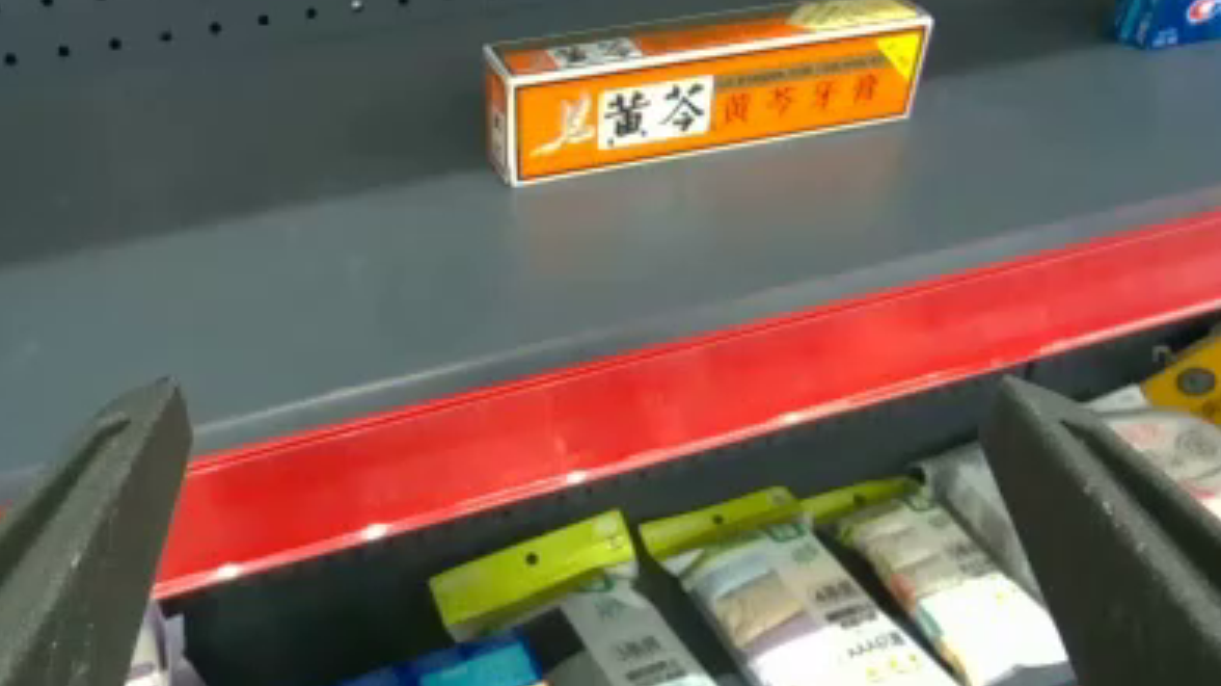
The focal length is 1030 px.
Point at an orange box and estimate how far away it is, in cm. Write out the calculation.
Position in the image: (658, 91)
Endpoints: (489, 117), (924, 57)
Size in the image = sqrt((924 - 489)^2 + (117 - 57)^2) = 439 px
True size: about 19.2 cm
Depth = focal length * true size / size in the image = 1030 * 19.2 / 439 = 45.0 cm
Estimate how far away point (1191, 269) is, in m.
0.40
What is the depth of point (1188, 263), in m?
0.40
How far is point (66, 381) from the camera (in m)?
0.33
